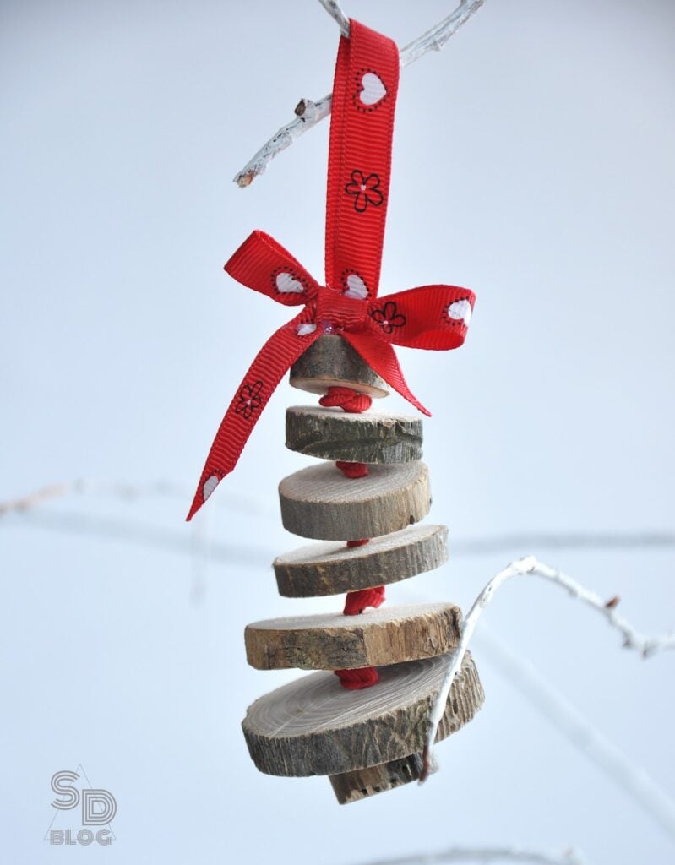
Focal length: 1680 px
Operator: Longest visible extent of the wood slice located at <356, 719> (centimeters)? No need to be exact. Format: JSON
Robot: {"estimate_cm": 5}
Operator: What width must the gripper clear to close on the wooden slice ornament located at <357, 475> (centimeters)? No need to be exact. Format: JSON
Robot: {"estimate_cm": 5}
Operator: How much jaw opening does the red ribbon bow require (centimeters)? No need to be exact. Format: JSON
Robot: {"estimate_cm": 5}
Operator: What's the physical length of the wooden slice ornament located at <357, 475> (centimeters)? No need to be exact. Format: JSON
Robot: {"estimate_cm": 17}
